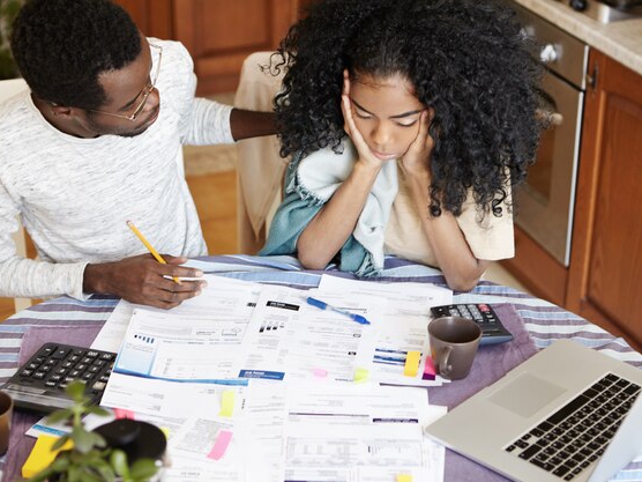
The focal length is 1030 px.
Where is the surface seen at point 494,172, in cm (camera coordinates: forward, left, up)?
(170, -29, 11)

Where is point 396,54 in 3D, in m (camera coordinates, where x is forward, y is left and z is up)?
(1.62, -0.12, 0.29)

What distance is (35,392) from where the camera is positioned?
4.77 feet

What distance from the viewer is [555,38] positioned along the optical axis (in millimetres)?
2599

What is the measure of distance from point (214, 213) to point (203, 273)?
1725mm

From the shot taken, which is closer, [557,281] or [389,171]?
[389,171]

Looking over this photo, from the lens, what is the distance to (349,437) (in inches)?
54.4

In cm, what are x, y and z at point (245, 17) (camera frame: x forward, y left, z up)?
(425, 31, 92)

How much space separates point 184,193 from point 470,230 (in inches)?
25.7

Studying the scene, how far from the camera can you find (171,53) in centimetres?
199

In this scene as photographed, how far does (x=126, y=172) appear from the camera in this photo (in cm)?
187

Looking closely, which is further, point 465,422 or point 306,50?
point 306,50

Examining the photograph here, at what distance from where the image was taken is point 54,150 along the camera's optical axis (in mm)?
1765

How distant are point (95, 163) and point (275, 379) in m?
0.57

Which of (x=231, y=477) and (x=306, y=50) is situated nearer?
(x=231, y=477)

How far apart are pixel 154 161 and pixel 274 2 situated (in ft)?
8.04

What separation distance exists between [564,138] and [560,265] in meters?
0.37

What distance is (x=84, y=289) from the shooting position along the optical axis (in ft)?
5.58

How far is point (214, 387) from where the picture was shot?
4.86 ft

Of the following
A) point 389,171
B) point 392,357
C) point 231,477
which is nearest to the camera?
point 231,477

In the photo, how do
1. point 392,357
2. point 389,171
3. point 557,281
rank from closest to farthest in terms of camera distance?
point 392,357 < point 389,171 < point 557,281

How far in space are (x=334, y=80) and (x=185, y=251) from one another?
0.55 m

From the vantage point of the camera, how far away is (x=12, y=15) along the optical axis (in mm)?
3569
